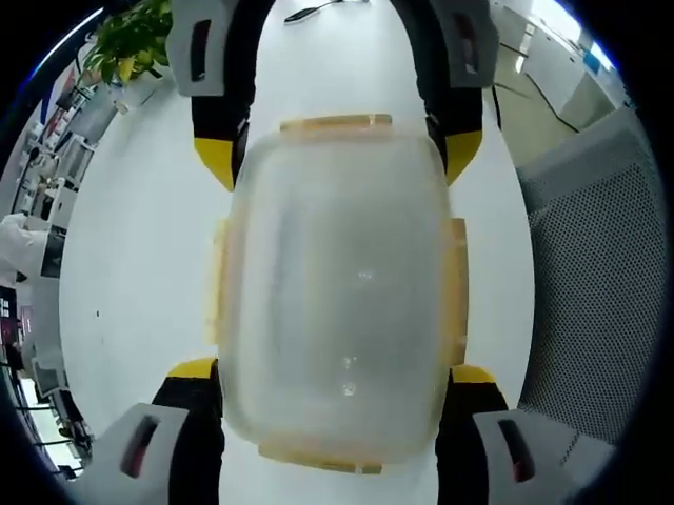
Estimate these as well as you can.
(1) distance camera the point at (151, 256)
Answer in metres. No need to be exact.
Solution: 0.21
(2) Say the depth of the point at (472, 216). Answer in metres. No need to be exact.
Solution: 0.16
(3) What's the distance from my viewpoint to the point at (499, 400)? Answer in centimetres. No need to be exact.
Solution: 6
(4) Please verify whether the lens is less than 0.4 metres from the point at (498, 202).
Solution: Yes.
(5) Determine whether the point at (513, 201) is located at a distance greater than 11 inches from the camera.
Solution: No.
